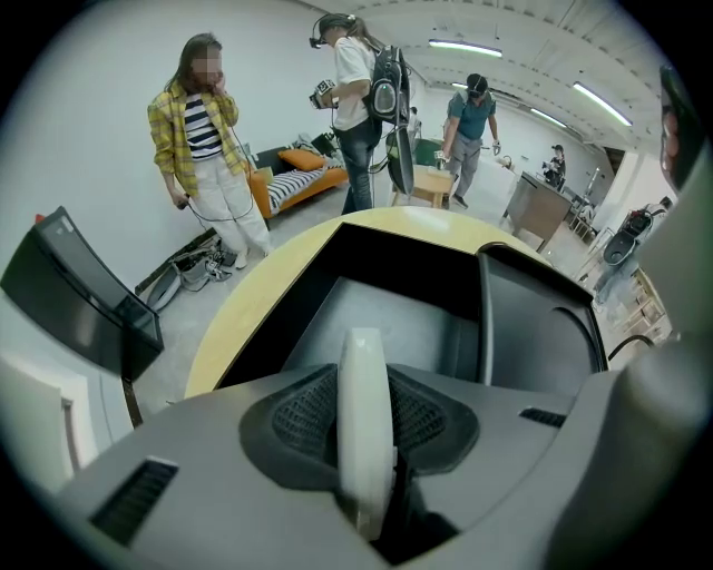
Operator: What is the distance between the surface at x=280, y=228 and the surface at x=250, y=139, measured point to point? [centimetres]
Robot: 121.1 cm
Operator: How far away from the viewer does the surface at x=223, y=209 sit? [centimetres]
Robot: 92.7 cm
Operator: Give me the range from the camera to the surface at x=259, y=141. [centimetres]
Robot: 150.1 cm
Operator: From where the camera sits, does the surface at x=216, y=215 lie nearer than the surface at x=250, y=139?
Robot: yes
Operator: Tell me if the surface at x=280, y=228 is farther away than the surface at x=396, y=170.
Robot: yes
